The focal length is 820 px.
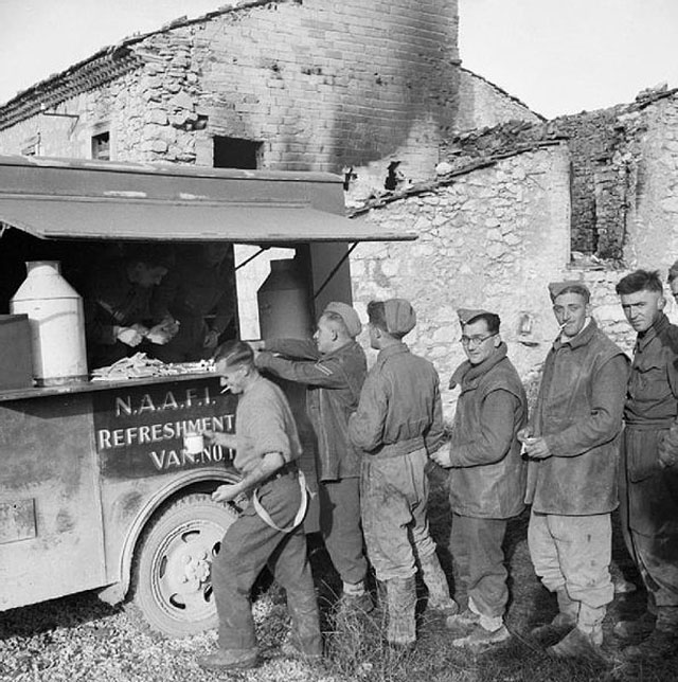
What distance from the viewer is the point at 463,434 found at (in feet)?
14.8

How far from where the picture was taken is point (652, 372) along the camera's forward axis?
4426 millimetres

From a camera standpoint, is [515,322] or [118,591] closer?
[118,591]

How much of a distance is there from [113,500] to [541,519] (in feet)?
7.83

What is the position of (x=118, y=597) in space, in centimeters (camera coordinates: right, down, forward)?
(-122, 142, 451)

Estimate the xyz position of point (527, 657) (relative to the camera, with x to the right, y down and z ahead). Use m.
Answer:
(1.00, 1.68, 4.34)

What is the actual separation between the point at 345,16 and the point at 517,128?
3.81 metres

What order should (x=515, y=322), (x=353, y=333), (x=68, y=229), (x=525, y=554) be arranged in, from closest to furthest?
(x=68, y=229) < (x=353, y=333) < (x=525, y=554) < (x=515, y=322)

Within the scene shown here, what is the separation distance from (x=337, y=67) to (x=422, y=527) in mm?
11890

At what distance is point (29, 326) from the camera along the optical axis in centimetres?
432

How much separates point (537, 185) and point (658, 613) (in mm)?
7516

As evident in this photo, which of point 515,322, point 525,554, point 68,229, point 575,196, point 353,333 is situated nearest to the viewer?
point 68,229

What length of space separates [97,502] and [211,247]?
2.42 m

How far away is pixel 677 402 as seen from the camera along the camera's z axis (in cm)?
436

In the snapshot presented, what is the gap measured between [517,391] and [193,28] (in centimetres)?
1043

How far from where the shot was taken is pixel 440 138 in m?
16.5

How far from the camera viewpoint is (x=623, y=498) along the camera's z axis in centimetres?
474

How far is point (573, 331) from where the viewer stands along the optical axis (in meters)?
4.34

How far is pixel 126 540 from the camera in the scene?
179 inches

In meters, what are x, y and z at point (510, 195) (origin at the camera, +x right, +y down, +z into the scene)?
(2.29, -1.95, 10.93)

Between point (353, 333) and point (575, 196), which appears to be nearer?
point (353, 333)

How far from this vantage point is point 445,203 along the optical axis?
10.8 metres

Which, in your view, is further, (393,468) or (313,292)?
(313,292)
